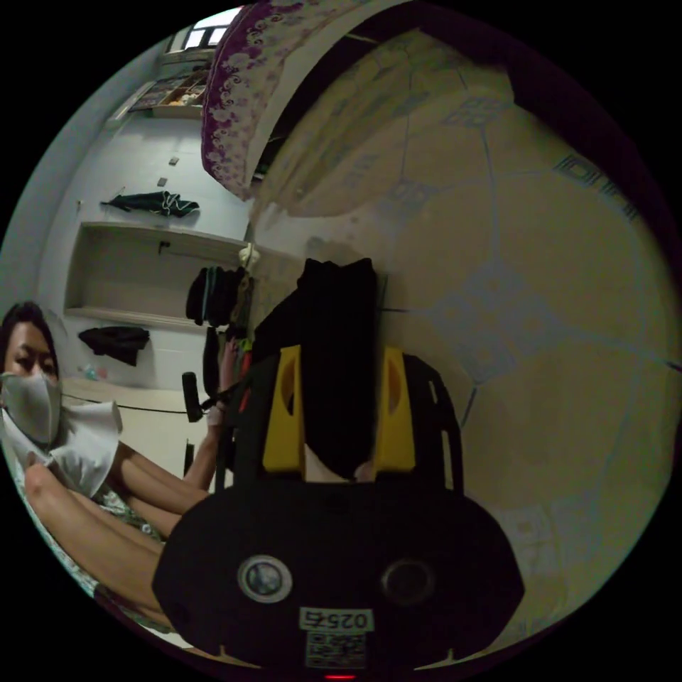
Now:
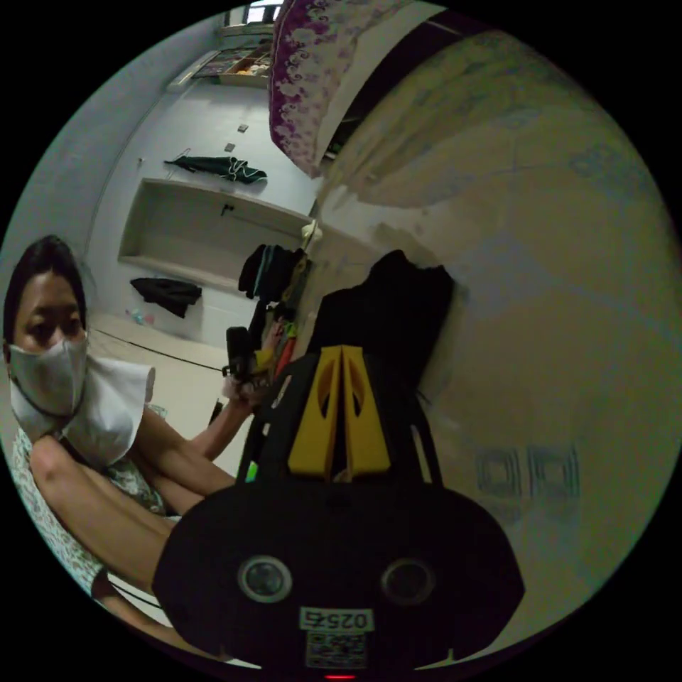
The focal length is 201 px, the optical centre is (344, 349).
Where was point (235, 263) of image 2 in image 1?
[178, 300]
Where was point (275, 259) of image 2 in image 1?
[219, 280]
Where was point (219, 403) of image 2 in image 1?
[189, 444]
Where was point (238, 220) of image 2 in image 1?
[175, 255]
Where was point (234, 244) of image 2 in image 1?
[174, 280]
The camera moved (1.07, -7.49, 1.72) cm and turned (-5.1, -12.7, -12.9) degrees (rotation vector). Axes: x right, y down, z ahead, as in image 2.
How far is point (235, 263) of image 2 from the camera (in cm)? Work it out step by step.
Same point in image 1: (178, 300)
Lens distortion: too large to triangulate
Estimated depth ≈ 188.1 cm
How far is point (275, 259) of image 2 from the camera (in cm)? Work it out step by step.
Same point in image 1: (219, 280)
Lens distortion: too large to triangulate
Estimated depth ≈ 89.2 cm
